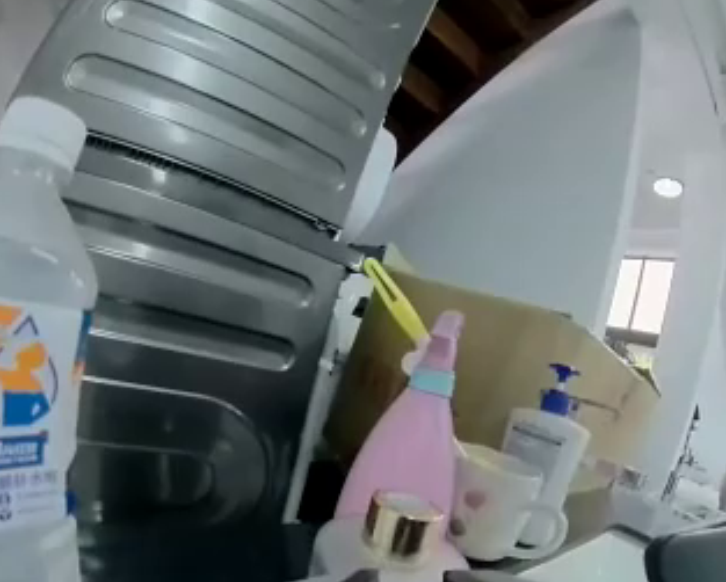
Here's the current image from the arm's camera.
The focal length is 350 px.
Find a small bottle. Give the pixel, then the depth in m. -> (x=402, y=534), 0.104 meters
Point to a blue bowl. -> I can't spot any blue bowl.
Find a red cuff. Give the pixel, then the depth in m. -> I don't see the red cuff anywhere in the frame.
